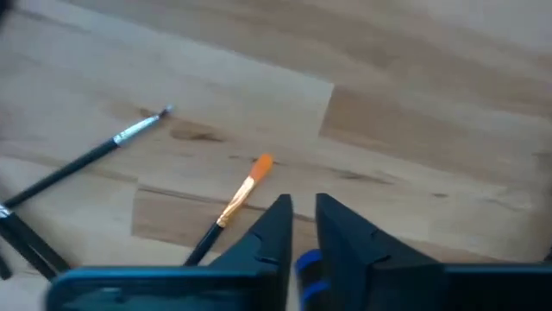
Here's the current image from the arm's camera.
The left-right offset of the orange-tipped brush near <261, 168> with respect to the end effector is 1 inch to the left.
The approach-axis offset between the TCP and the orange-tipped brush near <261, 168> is 3 inches.
